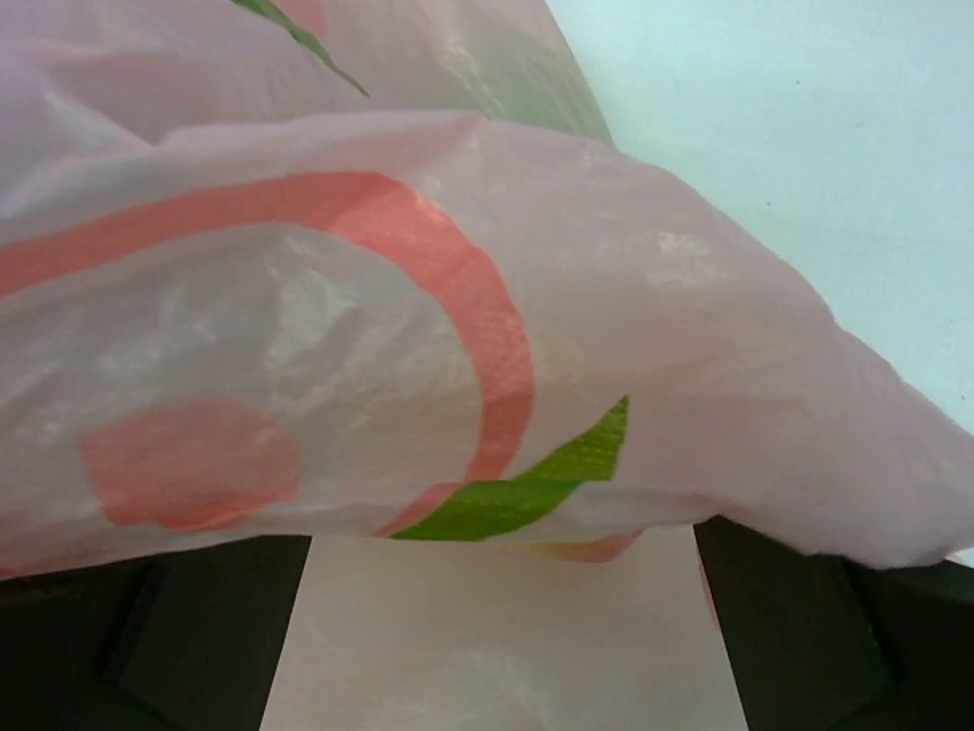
**Question:** Is the bag near (303,304) on the gripper's right or left side? Reply in plain English.
**Answer:** Left, that's it.

